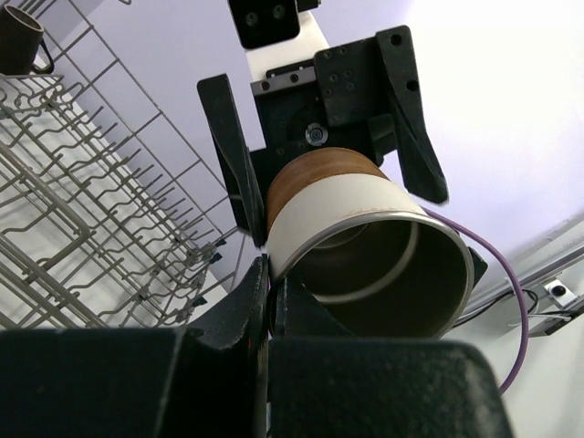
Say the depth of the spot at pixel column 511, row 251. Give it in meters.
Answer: 0.78 meters
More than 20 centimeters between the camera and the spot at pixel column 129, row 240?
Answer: Yes
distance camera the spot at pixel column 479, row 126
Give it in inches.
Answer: 28 inches
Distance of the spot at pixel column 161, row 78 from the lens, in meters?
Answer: 0.71 meters
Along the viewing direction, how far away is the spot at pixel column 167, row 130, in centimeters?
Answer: 70 centimeters
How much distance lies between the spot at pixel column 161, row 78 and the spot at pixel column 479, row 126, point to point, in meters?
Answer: 0.65 meters
